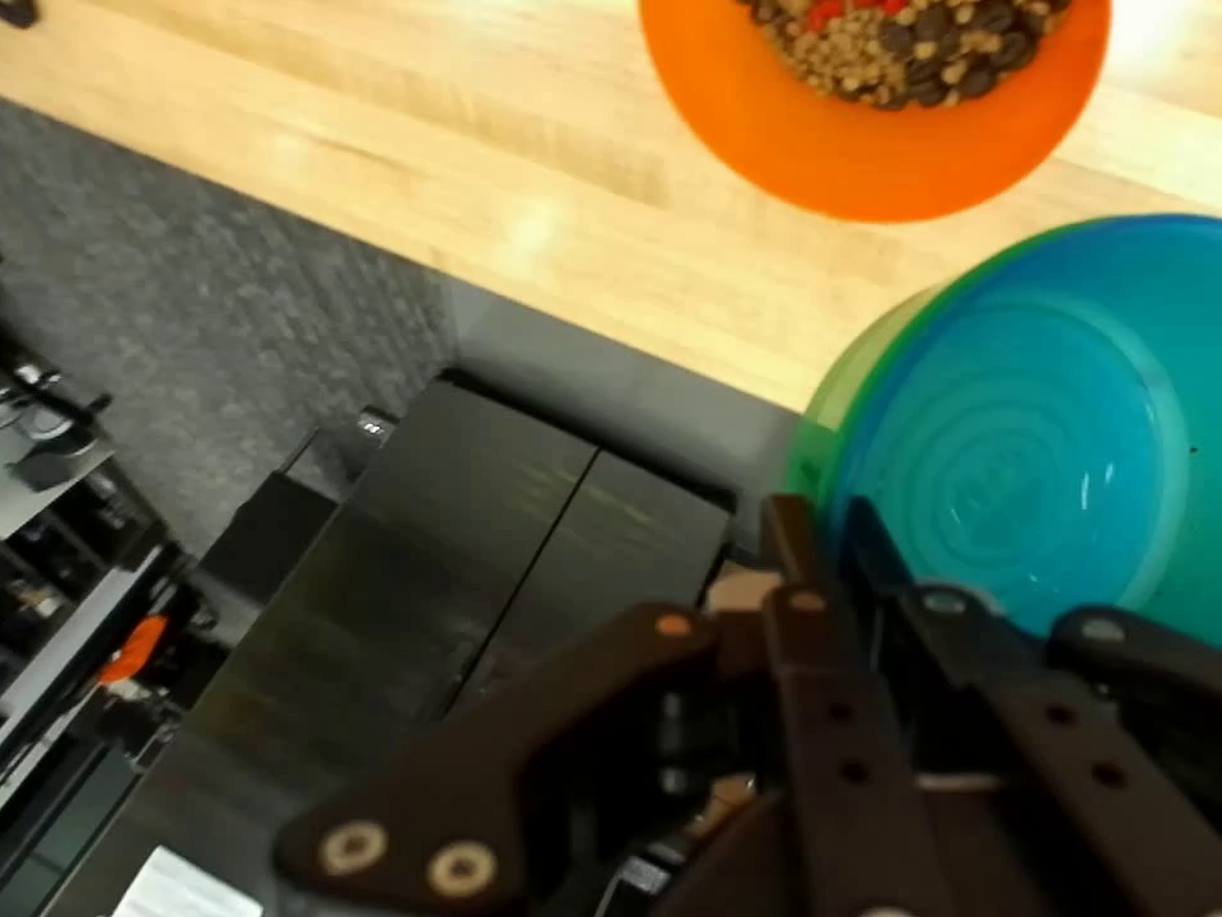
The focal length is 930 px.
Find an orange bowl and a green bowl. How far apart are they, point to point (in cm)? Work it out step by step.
Orange bowl: pixel (859, 167), depth ≈ 28.0 cm
Green bowl: pixel (1114, 447), depth ≈ 20.2 cm
Gap in the image plane ≈ 9.3 cm
Depth gap = 28.0 - 20.2 = 7.8 cm
Total distance = √(gap in the image plane² + depth gap²) = √(9.3² + 7.8²) = 12.1 cm
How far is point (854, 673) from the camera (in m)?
0.10
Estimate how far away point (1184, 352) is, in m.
0.19
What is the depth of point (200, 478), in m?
3.85
